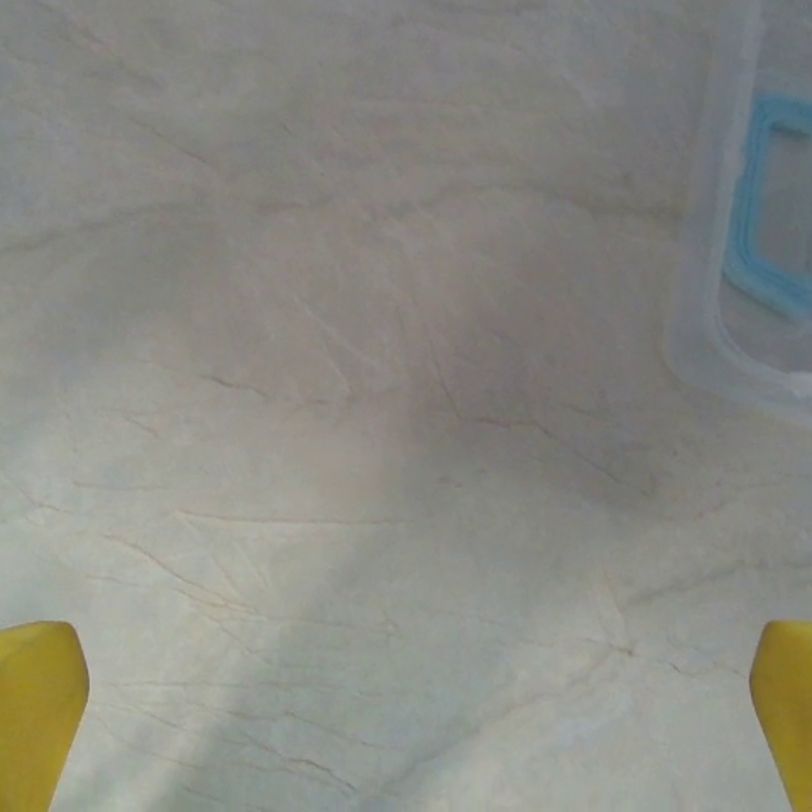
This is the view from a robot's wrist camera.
Question: Which way, and how far, should the hand shift sideways to be centered on the lid at pixel (763, 340)?
Answer: 17.5 cm to the right

Question: how far sideways is the blue latch at pixel (750, 203) from the tool tip
Answer: 17.8 cm to the right

Question: Need depth of the blue latch at pixel (750, 203) from the camera.
Answer: 34.7 cm

Question: Is the gripper going to be short of the lid at pixel (763, 340) even after moving 60 cm in the direction it points? Yes or no?
Answer: no

